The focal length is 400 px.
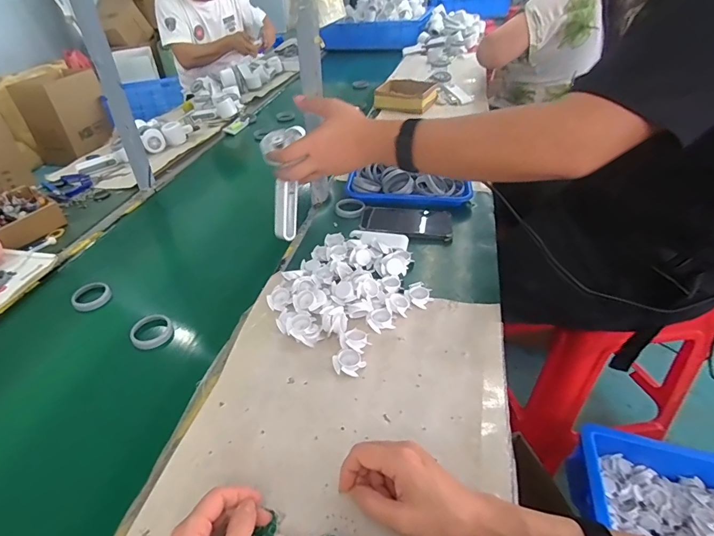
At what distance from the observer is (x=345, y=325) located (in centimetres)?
55.1

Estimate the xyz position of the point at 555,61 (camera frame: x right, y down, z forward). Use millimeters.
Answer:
(577, -614, 1276)

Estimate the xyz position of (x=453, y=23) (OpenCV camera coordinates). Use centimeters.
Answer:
(41.9, -109.6, 187.4)

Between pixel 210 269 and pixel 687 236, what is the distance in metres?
1.015

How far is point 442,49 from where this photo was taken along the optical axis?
1.717 meters

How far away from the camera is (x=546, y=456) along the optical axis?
38.70 inches

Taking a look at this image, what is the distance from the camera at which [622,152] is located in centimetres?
50.1

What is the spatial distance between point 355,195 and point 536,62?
0.858 metres

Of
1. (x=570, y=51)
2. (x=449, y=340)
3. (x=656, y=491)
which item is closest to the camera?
(x=449, y=340)

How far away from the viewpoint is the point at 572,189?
27.85 inches

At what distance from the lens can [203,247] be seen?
1075mm

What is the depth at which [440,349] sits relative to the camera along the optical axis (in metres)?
0.533

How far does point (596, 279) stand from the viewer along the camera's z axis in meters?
0.720

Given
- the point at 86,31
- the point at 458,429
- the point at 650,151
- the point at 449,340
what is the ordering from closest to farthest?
the point at 458,429, the point at 449,340, the point at 650,151, the point at 86,31

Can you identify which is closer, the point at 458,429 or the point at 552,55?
the point at 458,429

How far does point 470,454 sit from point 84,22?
3.060 feet

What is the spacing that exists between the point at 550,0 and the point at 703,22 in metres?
0.723

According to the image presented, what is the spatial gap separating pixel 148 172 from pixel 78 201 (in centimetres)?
17.9

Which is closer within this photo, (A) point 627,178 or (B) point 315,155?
(B) point 315,155

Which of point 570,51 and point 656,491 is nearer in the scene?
point 656,491

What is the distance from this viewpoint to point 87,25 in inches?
27.29

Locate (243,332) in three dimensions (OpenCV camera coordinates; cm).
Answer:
(-15.9, 8.9, 53.9)

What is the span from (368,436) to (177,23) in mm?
1975
